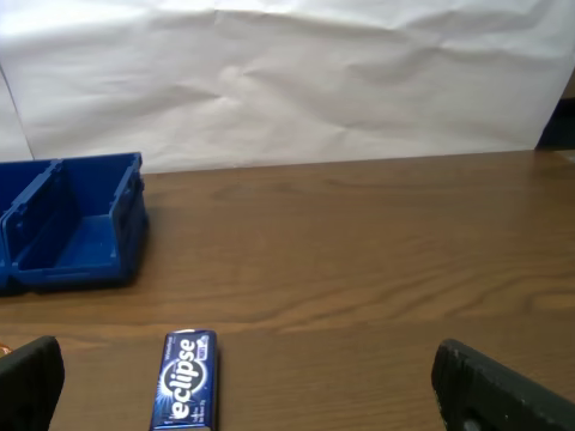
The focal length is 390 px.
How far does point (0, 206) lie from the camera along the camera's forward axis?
17.75 inches

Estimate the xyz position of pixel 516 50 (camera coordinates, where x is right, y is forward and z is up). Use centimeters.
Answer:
(32.6, 59.4, 23.6)

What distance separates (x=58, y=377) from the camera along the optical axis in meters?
0.090

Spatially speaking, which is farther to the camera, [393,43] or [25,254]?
[393,43]

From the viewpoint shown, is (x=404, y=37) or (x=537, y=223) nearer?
(x=537, y=223)

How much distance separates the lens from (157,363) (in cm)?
29.3

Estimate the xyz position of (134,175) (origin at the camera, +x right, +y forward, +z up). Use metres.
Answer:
(-0.169, 0.419, 0.044)

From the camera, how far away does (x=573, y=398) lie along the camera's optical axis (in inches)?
11.04

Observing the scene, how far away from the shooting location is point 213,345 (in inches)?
11.04

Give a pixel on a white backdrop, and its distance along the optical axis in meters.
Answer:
[265,72], 0.554 meters

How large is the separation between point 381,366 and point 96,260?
30.1 cm

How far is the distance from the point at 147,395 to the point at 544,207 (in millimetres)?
502

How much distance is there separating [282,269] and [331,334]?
0.310 ft

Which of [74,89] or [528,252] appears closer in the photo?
[528,252]

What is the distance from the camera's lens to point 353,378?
0.288m

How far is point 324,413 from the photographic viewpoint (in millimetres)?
262

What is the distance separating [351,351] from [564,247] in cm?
28.3

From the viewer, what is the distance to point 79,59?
50.7 cm
